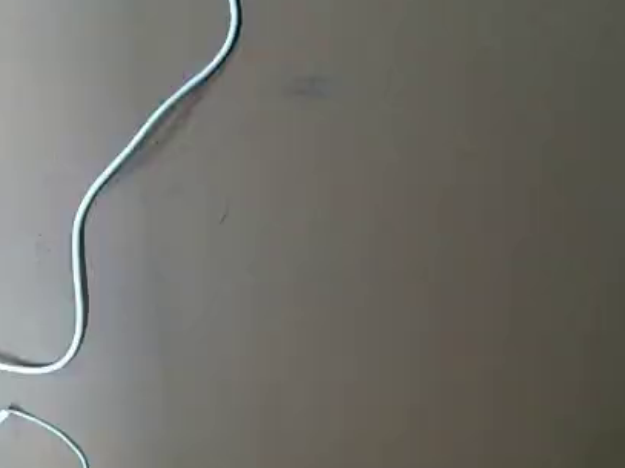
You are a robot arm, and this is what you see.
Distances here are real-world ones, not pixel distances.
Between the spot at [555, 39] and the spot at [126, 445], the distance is 609 millimetres.
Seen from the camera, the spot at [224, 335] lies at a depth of 619 millimetres.
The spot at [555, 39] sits 624 millimetres from the camera.
